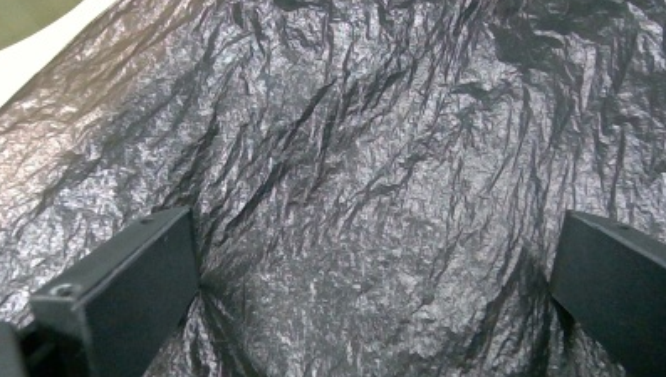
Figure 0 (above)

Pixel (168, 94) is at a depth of 111 mm.
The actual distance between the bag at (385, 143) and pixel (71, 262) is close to 85 mm.
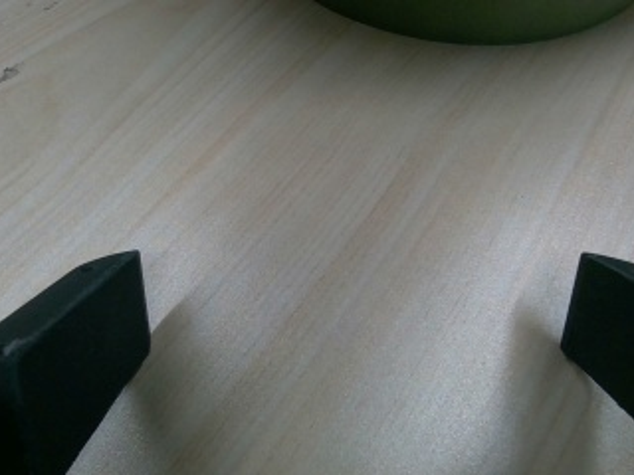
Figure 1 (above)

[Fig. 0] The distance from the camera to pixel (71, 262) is 89 mm.
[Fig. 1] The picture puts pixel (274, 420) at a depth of 91 mm.
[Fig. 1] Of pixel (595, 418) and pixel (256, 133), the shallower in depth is pixel (595, 418).
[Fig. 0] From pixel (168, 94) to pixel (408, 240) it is 83 mm.
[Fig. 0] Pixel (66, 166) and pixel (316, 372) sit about 85 mm from each other.
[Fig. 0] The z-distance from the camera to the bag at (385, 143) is 101 mm.
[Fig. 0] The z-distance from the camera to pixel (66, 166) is 99 mm.
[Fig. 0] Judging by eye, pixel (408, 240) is 92 mm from the camera.
